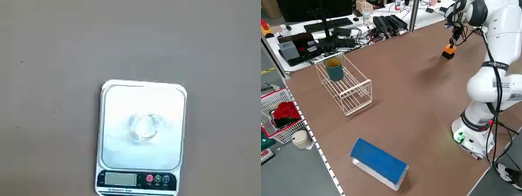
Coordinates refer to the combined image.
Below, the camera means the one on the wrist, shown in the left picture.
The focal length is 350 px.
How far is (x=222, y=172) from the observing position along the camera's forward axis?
0.65 m

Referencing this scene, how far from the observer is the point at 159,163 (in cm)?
59.7

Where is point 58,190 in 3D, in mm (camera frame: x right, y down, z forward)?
(-127, 162, 595)

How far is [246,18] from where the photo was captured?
65.3cm

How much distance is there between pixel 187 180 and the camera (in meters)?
0.63

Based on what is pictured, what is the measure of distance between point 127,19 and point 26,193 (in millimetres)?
350

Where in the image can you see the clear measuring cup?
(144, 127)

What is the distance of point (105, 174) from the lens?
590mm

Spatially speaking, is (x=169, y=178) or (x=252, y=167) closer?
(x=169, y=178)

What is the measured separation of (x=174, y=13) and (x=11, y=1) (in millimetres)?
279

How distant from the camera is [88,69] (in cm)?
60.6

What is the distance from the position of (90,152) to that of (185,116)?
0.18 metres

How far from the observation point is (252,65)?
2.148 feet

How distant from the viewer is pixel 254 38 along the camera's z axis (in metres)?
0.66

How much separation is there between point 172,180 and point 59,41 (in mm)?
309

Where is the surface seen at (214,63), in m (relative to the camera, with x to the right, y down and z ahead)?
(0.145, -0.059, 0.643)

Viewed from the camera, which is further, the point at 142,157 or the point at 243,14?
the point at 243,14
